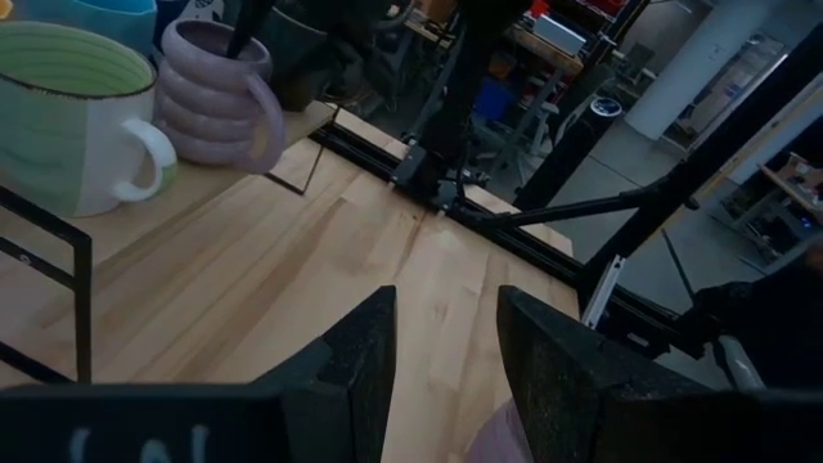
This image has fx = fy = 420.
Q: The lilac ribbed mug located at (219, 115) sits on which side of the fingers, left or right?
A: left
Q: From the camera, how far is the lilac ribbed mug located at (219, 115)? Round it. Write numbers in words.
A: thirty-four centimetres
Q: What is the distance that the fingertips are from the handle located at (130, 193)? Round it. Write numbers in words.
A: twenty-seven centimetres
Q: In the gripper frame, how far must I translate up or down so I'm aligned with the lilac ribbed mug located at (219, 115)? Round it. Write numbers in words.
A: up by three centimetres
